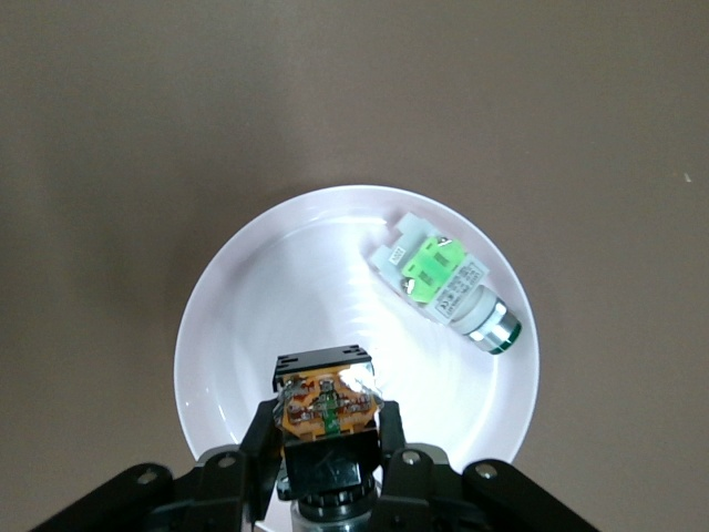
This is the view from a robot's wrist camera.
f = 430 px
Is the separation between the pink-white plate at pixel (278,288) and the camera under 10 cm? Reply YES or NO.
NO
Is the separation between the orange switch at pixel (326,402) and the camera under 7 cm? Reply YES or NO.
NO
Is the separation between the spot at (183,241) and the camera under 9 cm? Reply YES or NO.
NO
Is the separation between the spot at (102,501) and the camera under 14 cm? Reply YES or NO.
YES
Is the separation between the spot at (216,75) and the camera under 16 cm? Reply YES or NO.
NO
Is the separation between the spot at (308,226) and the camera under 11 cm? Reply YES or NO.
NO
